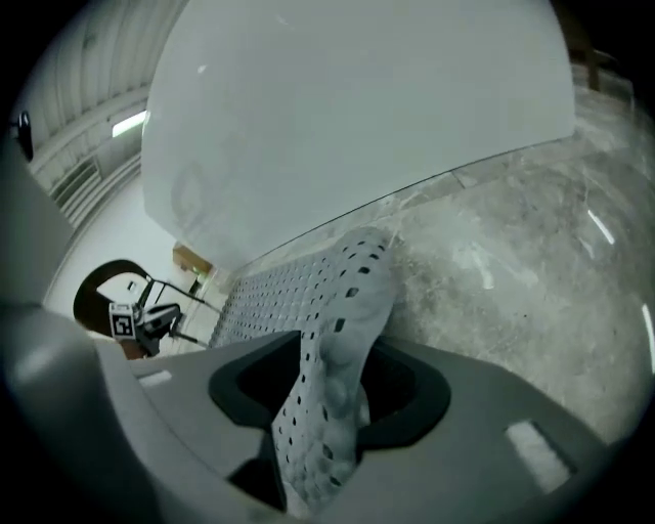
Next, the distance between the surface at (x=272, y=148) and the surface at (x=302, y=227). I need it in cm. Just the number.
=> 20.4
is the surface at (x=372, y=129) nearer to camera compared to the surface at (x=302, y=227)
Yes or no?
=> yes
From where the camera stands, is the surface at (x=246, y=210) or the surface at (x=272, y=148) closer?
=> surface at (x=272, y=148)
